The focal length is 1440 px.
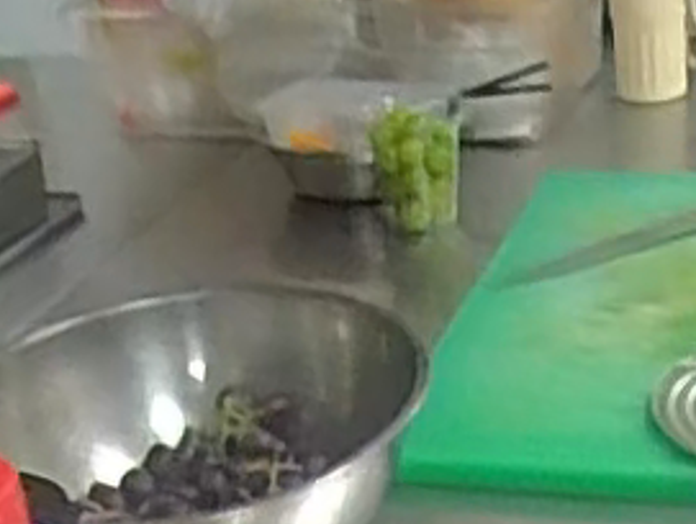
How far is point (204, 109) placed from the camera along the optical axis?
146.8 centimetres

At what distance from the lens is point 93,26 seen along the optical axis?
1.47 m

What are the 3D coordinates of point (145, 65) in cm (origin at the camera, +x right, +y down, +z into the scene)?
(-19.6, -19.0, 143.9)

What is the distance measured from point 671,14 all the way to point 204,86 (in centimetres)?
46.8

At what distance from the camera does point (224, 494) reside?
0.80m

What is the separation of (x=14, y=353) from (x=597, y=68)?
33.76 inches

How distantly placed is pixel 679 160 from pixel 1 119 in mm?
771

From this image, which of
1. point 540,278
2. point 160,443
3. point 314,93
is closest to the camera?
point 160,443

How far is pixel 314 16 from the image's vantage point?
1361mm

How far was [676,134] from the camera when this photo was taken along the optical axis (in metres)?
1.47

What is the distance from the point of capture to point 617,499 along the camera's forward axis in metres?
0.78

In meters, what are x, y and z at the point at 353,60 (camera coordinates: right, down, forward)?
(0.006, -0.190, 1.382)

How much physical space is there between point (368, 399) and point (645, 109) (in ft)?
2.36

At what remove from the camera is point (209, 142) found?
1516 millimetres

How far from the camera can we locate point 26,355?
0.84 metres

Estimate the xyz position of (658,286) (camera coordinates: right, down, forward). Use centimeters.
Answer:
(21.7, 1.6, 98.9)

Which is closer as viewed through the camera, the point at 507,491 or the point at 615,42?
the point at 507,491

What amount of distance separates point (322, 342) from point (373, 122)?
0.41 metres

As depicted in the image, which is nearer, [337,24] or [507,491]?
[507,491]

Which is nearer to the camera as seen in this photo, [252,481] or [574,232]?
[252,481]

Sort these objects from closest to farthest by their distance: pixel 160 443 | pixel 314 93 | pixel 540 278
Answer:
pixel 160 443, pixel 540 278, pixel 314 93

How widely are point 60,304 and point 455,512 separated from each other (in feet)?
1.87

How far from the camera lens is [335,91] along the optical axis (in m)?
1.35
